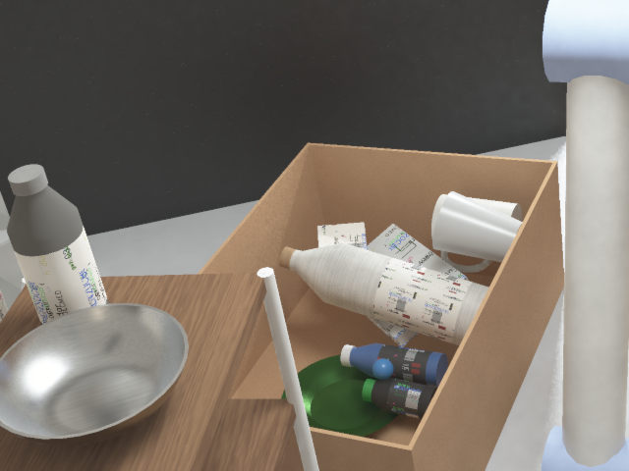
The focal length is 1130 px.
**Depth-wise, how much farther is the cup near (474,229) than the bowl near (90,374)? Answer in feet.**
1.9

**Which is closer: the point at (208,461), the bottle near (388,289)?**
point at (208,461)

**Roughly how far is the bowl near (90,374) from the cup near (474,229) in the actual scene? Answer in feet.**
2.4

**Please tell me the depth of the point at (350,163) as seen from the camera. Answer in feet.**
5.8

**From the camera, how far is the point at (430,437)? Answer in feet.**
4.1

**Depth of the point at (327,408) from the viewer? Answer in feet.**
5.2

